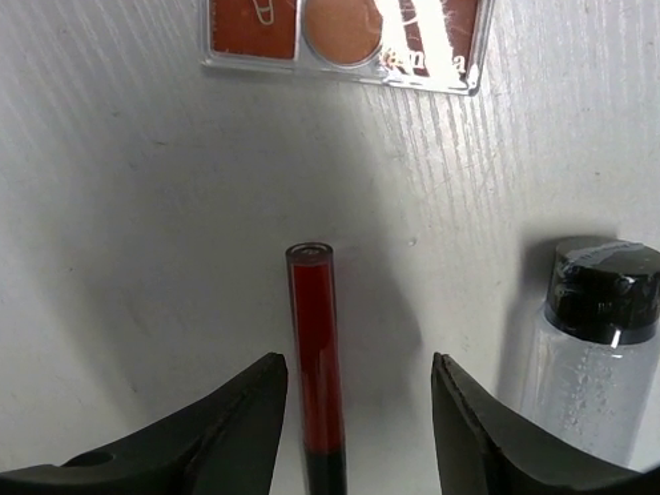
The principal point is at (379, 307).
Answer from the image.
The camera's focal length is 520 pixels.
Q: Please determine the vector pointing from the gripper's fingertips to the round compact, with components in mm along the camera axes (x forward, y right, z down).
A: (-30, -2, -82)
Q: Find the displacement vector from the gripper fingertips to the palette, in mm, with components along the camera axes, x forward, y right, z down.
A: (-27, 14, -81)
